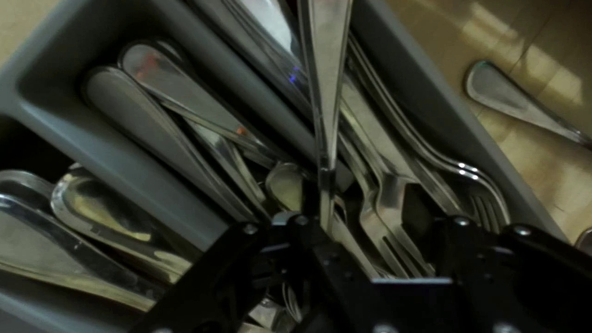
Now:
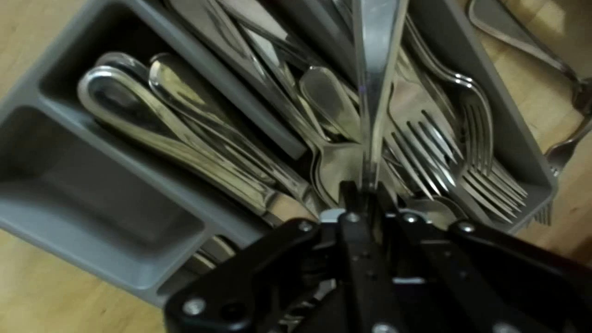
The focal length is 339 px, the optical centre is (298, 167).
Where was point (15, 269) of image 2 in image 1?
out of view
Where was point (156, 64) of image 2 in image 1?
[62, 182]
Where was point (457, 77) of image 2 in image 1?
[459, 166]
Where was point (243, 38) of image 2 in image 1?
[186, 135]
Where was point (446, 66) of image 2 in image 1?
[443, 154]
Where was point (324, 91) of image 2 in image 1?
[293, 193]
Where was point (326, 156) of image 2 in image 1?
hidden
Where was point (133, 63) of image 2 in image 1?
[34, 183]
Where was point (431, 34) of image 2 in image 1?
[422, 118]
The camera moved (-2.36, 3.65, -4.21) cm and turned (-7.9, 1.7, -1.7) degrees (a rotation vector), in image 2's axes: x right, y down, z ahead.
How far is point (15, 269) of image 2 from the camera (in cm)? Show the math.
Same point in image 1: out of view, so can't triangulate
Estimated depth: about 23.4 cm
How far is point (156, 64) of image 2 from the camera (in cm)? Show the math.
Same point in image 1: (62, 182)
Lens distortion: small
Corrected for the turn = (62, 182) rotated by (7.9, -1.7, 1.7) degrees = (46, 128)
Parallax in x = 46 - 156 = -110 px
Pixels from centre = 46 - 298 = -252 px
Depth = (focal length * move right - pixels from centre * move ahead) / parallax = (339 * (-2.36) - (-252) * (-4.21)) / (-110) = (-800.04 - 1060.92) / (-110) = -1860.96 / (-110) = 16.9 cm
